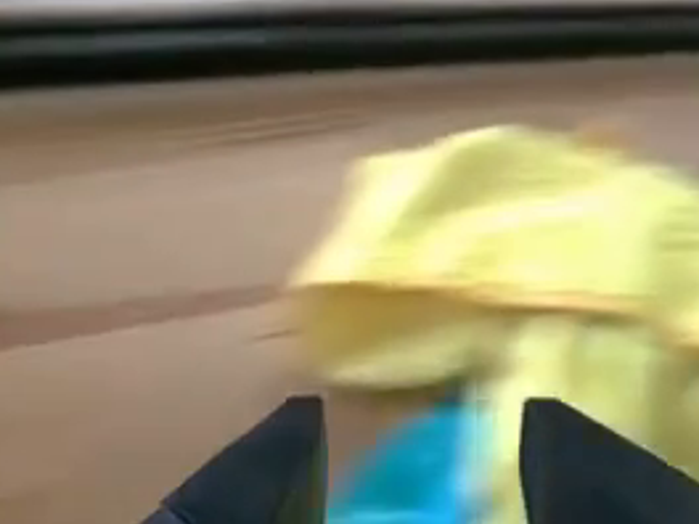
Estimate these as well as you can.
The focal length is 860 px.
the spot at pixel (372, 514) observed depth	260 mm
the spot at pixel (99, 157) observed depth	304 mm
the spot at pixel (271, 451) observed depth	86 mm
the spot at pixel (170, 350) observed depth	277 mm
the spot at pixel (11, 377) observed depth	257 mm
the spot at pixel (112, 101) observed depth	316 mm
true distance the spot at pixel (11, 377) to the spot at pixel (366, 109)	176 mm
